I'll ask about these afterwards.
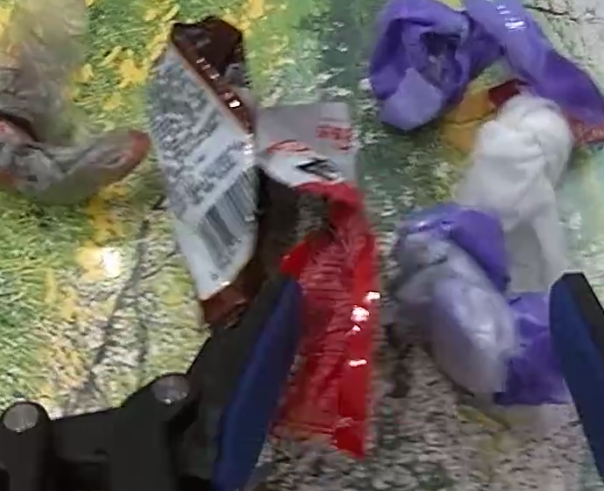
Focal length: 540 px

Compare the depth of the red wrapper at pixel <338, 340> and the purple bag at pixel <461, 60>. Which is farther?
the purple bag
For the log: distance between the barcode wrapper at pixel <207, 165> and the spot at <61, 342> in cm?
About 6.9 centimeters, straight-line.
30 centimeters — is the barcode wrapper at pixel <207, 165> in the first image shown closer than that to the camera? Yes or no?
yes
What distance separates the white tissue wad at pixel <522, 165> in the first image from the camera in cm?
About 15.2 centimeters.
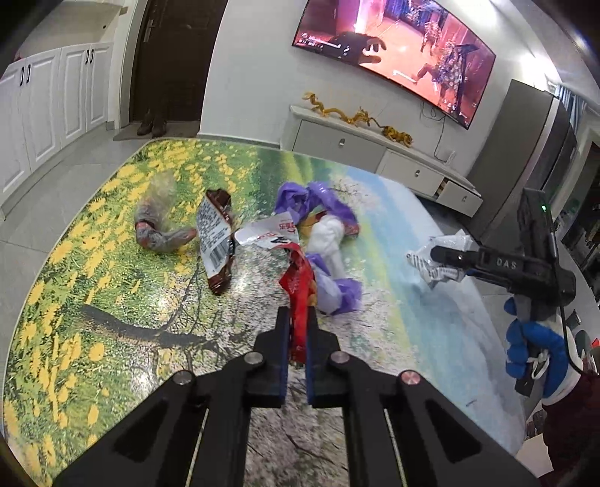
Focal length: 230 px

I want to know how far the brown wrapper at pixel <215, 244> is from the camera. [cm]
It's about 19.1 centimeters away.
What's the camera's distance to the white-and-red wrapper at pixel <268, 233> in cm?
14.9 centimeters or so.
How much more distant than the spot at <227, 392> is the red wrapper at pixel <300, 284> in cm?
by 6.5 centimeters
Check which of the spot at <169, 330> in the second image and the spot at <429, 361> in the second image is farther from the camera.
The spot at <429, 361> in the second image is the farther one.
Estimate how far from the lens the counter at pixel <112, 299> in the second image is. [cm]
Estimated at 14.2 centimeters.
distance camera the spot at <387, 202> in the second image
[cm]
39.3 centimeters or so.
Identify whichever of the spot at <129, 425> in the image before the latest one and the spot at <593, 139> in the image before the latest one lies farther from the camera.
Looks like the spot at <593, 139> in the image before the latest one.
